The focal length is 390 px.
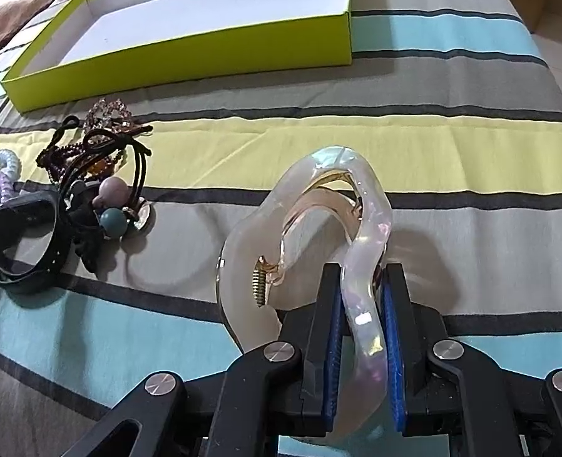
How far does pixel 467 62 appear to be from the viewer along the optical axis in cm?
18.1

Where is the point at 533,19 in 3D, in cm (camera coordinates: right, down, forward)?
(74.6, -62.7, 85.3)

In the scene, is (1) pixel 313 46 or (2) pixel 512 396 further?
(1) pixel 313 46

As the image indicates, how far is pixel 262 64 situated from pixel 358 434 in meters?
0.188

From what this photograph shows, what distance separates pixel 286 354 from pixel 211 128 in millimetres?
143

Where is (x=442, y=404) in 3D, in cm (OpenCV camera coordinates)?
(2.9, 3.5, 6.5)

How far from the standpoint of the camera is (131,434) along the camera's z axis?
0.206 feet

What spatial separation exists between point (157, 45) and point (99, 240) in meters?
0.115

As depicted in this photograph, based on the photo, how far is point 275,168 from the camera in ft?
0.561

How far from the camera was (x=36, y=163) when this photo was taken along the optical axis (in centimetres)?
20.1

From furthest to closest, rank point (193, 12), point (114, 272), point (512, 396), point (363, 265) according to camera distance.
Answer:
point (193, 12) → point (114, 272) → point (363, 265) → point (512, 396)

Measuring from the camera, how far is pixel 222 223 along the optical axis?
0.534 ft

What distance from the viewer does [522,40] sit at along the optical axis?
183 mm

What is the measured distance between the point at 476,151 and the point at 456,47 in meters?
0.084

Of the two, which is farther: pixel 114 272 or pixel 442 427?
pixel 114 272

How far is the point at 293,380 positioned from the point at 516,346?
0.083m

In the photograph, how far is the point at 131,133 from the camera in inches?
7.98

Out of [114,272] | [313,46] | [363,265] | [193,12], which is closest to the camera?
[363,265]

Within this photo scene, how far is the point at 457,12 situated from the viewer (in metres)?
0.210

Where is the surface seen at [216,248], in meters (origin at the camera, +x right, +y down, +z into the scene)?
(-0.027, 0.009, 0.157)

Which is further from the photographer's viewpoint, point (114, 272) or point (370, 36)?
point (370, 36)

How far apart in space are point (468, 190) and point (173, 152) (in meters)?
0.142

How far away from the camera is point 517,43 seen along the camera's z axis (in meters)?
0.182
